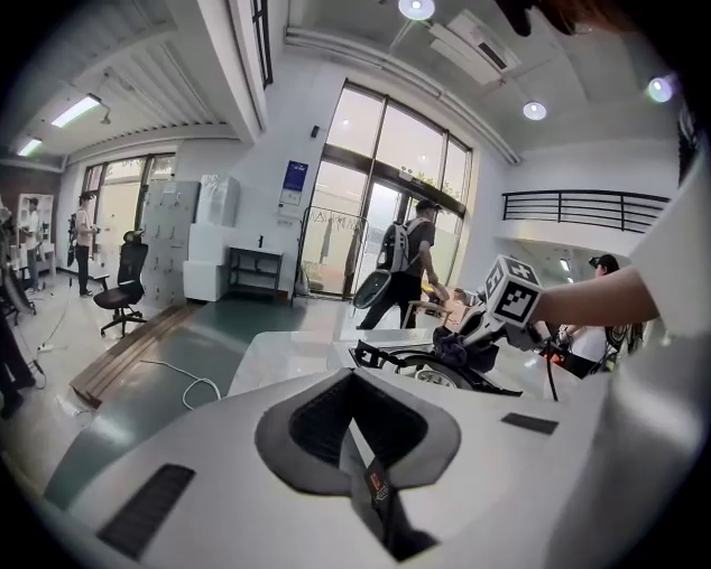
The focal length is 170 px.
distance camera the stove at pixel (412, 363)
Measure in feet.
0.9ft
Please determine whether the surface at (439, 301) is closer to the camera than the surface at (388, 201).
No
depth from camera for the surface at (333, 242)
Measure in feet.
8.8ft
If you measured straight from the surface at (333, 242) to the surface at (256, 313) with a ruler, what would you get, in feet?
5.2ft
Between the stove at pixel (412, 363) and the surface at (276, 371), how far is it, in feet?
0.8ft
depth of the surface at (428, 289) relative to the surface at (385, 154), how much more
Measure in feet.
2.7ft
When you look at this photo, can you tell me which of the two, the surface at (276, 371) or the surface at (256, 313), is positioned farther away from the camera that took it?
The surface at (256, 313)
